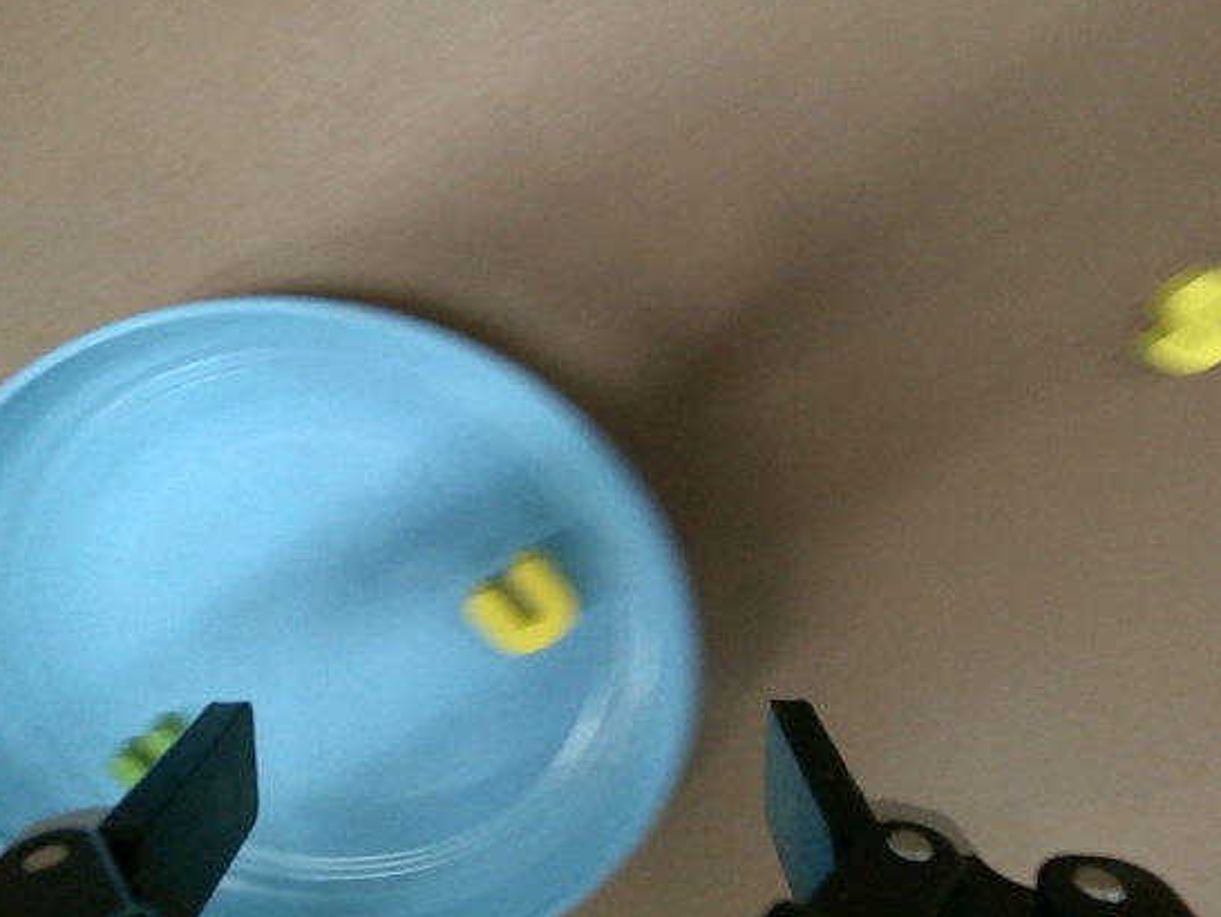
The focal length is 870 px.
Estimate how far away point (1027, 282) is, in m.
0.221
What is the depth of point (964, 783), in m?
0.260
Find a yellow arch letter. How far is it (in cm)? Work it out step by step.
Location: (522, 604)
Edges: (484, 637), (568, 577)
Size in the image = √((568 - 484)² + (637 - 577)²) = 103 px
True size ≈ 2.8 cm
Depth = focal length · true size / size in the image = 870 · 2.8 / 103 = 23.7 cm
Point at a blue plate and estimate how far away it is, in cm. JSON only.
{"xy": [184, 495], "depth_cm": 22.5}
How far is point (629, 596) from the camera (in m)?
0.218
